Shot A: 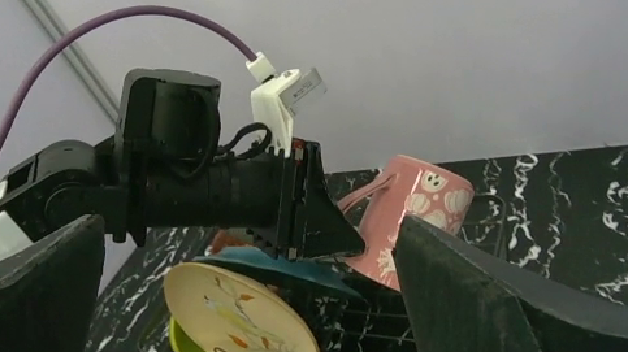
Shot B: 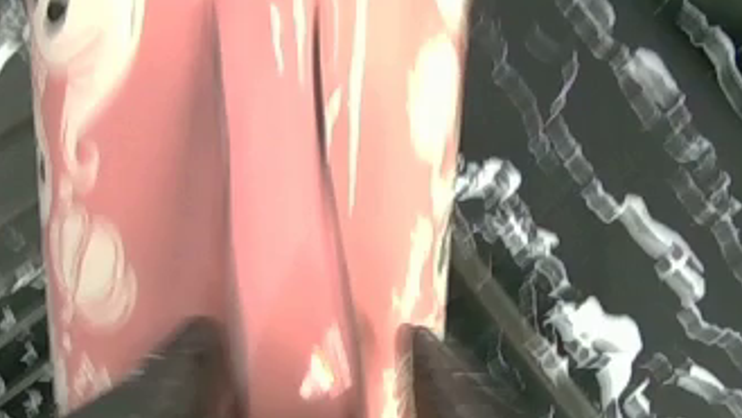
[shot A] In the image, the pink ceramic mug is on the right.
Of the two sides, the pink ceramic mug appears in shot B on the left.
